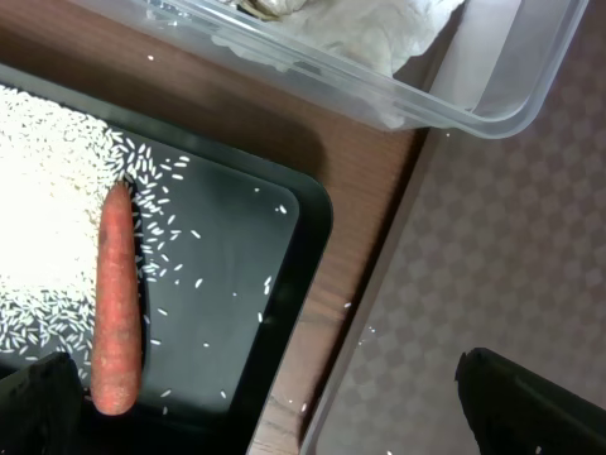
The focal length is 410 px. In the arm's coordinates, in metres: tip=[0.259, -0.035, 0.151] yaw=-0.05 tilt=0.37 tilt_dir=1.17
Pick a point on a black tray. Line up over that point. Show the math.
Black tray: pixel (260, 244)
Where the gripper would land: (229, 255)
Gap right in the image ~ 0.019 m
Gap up in the image ~ 0.007 m
Image right, in the arm's axes = (cos(yaw), sin(yaw)) = (cos(-0.05), sin(-0.05)) = (0.999, -0.050)
Image up, in the arm's axes = (-sin(yaw), cos(yaw)) = (0.050, 0.999)
Move = gap right * image right + gap up * image up = 0.019 * (0.999, -0.050) + 0.007 * (0.050, 0.999) = (0.019, 0.006) m
Goal = tip + move = (0.259, -0.035) + (0.019, 0.006) = (0.278, -0.029) m
Length of the move = sqrt(0.019**2 + 0.006**2) = 0.01992 m
Lined up before moving (within 0.02 m)? 0.01992 < 0.02, so yes
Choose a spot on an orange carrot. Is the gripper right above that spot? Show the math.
Orange carrot: pixel (118, 326)
Where the gripper would land: (229, 255)
Gap right in the image ~ -0.063 m
Gap up in the image ~ -0.035 m
Image right, in the arm's axes = (cos(yaw), sin(yaw)) = (cos(-0.05), sin(-0.05)) = (0.999, -0.050)
Image up, in the arm's axes = (-sin(yaw), cos(yaw)) = (0.050, 0.999)
Move = gap right * image right + gap up * image up = -0.063 * (0.999, -0.050) + (-0.035) * (0.050, 0.999) = (-0.065, -0.032) m
Goal = tip + move = (0.259, -0.035) + (-0.065, -0.032) = (0.194, -0.067) m
Length of the move = sqrt((-0.065)**2 + (-0.032)**2) = 0.072 m
Lined up (within 0.02 m)? 0.072 >= 0.02, so no
